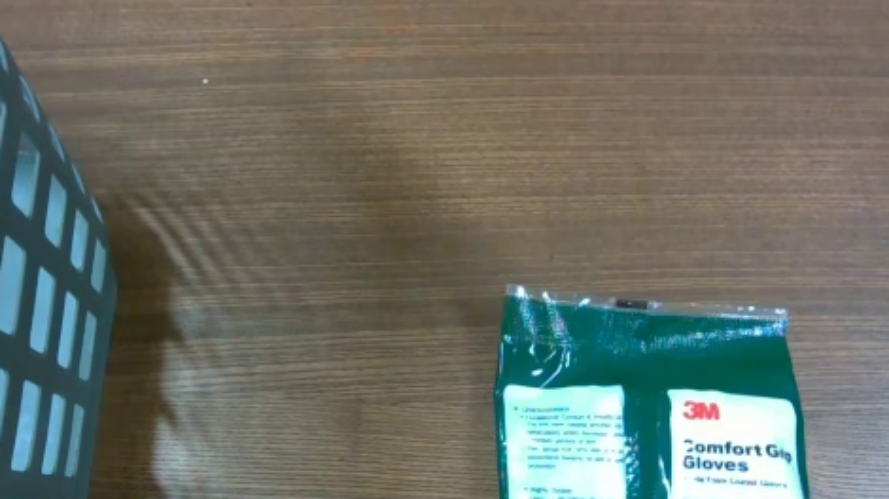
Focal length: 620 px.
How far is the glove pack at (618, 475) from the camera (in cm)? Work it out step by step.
True size ~ 13.1 cm
Opposite edges: (500, 475), (804, 475)
Size in pixels = 804 - 500 = 304 px
Depth = focal length * true size / size in pixels = 620 * 13.1 / 304 = 26.7 cm
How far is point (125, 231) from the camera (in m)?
0.31
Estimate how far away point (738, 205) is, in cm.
31.2
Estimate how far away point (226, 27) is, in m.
0.35
